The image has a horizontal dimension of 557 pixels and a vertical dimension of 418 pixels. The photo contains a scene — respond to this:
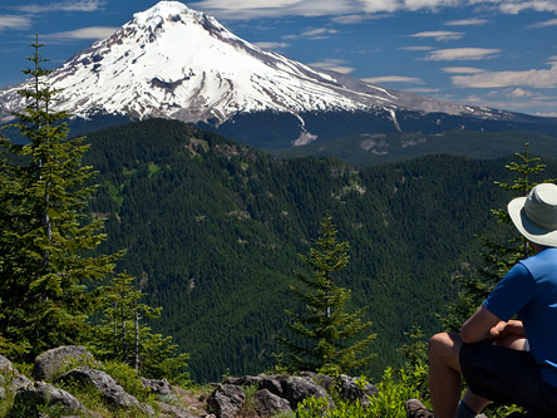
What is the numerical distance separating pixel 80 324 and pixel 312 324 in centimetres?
1428

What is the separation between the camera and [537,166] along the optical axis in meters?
18.8

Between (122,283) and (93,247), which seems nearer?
(93,247)

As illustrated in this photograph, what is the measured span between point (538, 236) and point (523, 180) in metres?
14.8

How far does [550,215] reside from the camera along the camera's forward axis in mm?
4625

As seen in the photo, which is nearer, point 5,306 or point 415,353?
point 5,306

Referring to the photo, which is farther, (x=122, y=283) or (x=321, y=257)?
(x=321, y=257)

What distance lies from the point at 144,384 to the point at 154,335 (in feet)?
60.9

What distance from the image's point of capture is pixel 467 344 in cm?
479

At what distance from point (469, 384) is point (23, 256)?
1496 centimetres

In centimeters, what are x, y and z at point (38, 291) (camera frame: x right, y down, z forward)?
(-642, 222, 1740)

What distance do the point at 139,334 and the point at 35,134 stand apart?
1254 centimetres

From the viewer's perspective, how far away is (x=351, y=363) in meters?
27.5

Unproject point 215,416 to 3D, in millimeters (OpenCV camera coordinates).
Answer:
(-1047, 3437, 10612)

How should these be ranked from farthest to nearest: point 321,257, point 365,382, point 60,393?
point 321,257, point 60,393, point 365,382

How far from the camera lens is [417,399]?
6243 mm

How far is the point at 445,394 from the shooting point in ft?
16.4

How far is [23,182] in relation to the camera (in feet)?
60.3

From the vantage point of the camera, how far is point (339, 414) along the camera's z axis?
622 cm

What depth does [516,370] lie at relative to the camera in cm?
451

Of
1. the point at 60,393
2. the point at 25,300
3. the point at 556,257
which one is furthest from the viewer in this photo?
the point at 25,300

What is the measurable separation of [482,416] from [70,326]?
527 inches

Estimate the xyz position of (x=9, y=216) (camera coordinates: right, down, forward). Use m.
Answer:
(-7.34, 0.22, 17.85)
